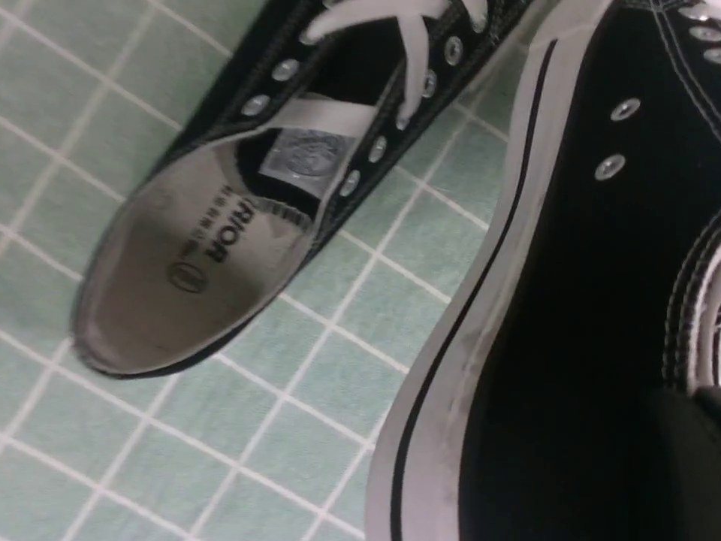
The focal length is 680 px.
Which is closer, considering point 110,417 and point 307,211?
point 307,211

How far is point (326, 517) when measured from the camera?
332mm

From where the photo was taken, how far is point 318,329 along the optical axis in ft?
1.061

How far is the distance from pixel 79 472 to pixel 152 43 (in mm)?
196

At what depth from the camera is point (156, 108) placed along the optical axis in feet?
1.011

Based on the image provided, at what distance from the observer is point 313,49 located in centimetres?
24.6

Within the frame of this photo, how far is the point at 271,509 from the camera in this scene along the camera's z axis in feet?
1.079

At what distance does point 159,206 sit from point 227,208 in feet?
0.089

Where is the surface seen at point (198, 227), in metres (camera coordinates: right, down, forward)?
(-0.069, -0.018, 0.295)

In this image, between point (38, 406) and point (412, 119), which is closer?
point (412, 119)

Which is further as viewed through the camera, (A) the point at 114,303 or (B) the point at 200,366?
(B) the point at 200,366

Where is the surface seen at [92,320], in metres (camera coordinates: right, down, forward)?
(-0.094, 0.018, 0.246)

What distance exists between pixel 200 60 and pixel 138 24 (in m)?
0.030

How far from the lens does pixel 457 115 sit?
32.1 cm

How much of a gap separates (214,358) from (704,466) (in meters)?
0.261

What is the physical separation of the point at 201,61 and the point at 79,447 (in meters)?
0.183

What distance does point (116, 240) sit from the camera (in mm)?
261

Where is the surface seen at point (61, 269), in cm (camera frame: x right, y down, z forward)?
(-13.3, 0.0, 31.3)

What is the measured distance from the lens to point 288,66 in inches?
9.64

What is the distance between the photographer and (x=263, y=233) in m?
0.299

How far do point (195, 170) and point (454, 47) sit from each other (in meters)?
0.117
